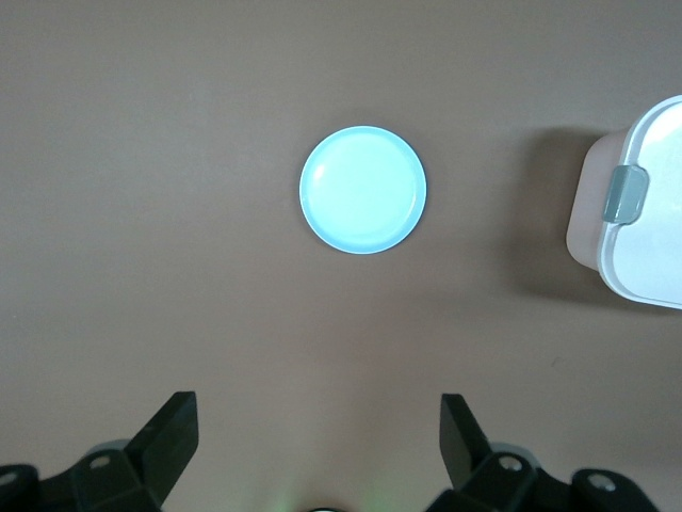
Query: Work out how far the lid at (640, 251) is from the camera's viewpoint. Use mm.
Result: 475
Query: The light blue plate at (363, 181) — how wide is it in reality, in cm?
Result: 18.6
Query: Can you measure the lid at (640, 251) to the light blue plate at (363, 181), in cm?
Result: 36.1
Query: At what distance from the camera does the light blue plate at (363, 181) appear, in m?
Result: 0.616
